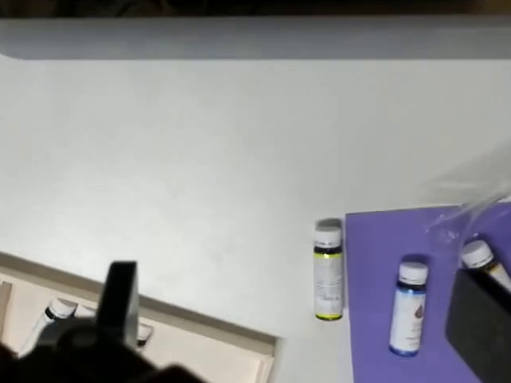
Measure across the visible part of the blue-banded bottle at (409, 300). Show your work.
Real size: about 8.1 cm
Edges: (403, 355), (414, 260)
Size in pixels = sqrt((414 - 403)^2 + (355 - 260)^2) = 96 px
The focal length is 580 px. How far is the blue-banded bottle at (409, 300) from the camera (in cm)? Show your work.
Distance = focal length * real size / size in pixels = 580 * 8.1 / 96 = 48.9 cm
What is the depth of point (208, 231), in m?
0.511
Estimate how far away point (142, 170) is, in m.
0.507
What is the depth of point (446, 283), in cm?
49.5
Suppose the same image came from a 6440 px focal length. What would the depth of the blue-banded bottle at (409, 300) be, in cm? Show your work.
Distance = focal length * real size / size in pixels = 6440 * 8.1 / 96 = 543.4 cm
